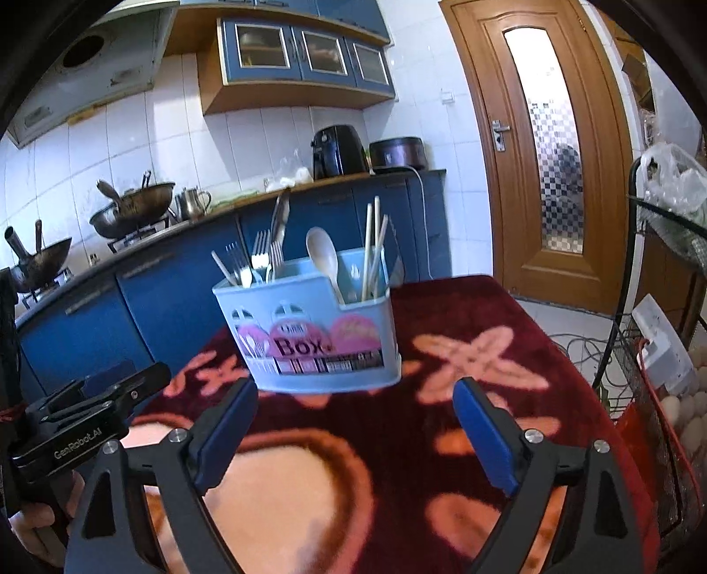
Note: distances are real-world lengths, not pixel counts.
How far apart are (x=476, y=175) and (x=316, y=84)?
970mm

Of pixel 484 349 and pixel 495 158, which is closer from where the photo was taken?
pixel 484 349

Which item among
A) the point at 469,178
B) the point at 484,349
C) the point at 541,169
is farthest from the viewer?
the point at 469,178

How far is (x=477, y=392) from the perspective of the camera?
95 millimetres

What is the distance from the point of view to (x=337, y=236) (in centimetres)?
95.6

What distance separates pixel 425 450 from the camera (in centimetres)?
19.4

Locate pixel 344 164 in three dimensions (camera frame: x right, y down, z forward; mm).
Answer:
(-45, -648, 1118)

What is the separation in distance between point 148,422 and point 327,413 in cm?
25.3

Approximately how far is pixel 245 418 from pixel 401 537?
5.38 inches

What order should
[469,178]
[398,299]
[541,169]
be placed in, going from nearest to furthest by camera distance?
[398,299], [541,169], [469,178]

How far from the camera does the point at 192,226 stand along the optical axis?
584 millimetres

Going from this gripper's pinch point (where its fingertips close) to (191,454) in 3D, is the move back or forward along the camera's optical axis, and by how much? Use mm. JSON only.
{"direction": "back", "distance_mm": 68}

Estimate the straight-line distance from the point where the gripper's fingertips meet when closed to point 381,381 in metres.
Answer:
0.168

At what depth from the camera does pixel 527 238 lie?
1239 mm

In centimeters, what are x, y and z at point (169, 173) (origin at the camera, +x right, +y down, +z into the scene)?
(-79.8, -57.2, 86.1)

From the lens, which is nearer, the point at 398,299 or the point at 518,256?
the point at 398,299

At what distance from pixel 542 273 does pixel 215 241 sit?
1546 millimetres

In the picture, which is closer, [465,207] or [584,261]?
[584,261]

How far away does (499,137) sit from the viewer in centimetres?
107.1

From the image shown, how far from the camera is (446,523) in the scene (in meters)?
0.131

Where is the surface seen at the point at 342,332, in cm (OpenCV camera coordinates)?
(-1.1, 2.6, 26.3)

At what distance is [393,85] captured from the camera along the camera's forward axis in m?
1.271

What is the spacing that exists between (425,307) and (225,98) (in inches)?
46.06

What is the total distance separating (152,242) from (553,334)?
1.602 m

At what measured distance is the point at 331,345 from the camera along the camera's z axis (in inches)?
10.64

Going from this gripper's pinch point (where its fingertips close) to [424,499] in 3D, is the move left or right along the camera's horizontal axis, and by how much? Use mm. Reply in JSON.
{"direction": "right", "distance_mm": 49}

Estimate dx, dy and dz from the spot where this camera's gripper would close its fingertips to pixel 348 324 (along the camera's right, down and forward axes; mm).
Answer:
(-7, -19, 129)
